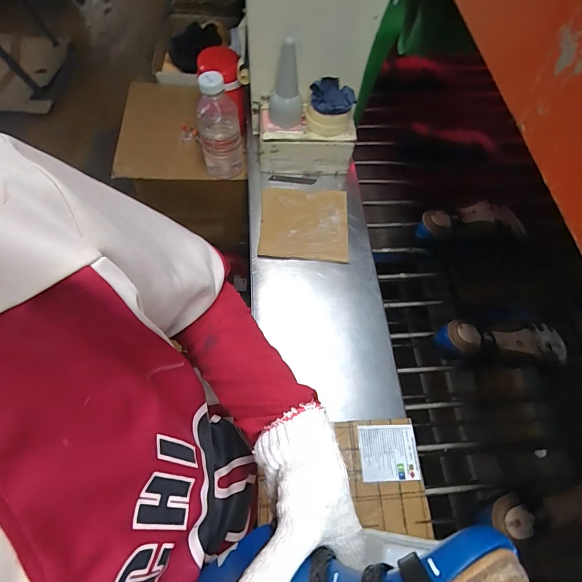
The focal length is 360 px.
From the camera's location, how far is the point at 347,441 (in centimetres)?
54.6

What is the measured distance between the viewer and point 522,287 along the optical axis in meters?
1.228

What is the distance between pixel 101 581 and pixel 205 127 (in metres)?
0.827

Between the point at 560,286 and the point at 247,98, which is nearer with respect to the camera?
the point at 247,98

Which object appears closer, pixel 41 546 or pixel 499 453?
pixel 41 546

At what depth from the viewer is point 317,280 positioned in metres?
0.677

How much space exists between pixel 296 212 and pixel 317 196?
71 millimetres

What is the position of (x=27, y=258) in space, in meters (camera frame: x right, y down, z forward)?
(-0.107, -0.013, 0.148)

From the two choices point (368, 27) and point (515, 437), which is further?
point (515, 437)

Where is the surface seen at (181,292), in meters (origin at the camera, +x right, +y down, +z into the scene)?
(-0.081, 0.001, 0.269)

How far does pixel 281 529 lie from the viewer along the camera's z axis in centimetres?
23.1

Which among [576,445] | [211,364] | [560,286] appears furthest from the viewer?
[560,286]

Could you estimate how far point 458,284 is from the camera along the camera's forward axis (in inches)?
48.60

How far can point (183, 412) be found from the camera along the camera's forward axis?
0.937 feet

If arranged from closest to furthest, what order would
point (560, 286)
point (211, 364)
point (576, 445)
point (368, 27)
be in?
point (211, 364) → point (368, 27) → point (576, 445) → point (560, 286)

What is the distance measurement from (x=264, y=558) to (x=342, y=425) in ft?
1.169

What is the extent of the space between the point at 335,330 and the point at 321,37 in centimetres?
52.9

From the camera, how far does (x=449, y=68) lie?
39.67 inches

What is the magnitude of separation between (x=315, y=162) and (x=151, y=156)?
595 mm

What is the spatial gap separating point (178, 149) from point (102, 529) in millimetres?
980

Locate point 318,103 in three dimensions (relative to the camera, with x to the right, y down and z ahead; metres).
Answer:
(0.053, -0.368, 0.717)

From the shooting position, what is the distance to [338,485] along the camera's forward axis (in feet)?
0.823

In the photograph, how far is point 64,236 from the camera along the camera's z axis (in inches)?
6.58
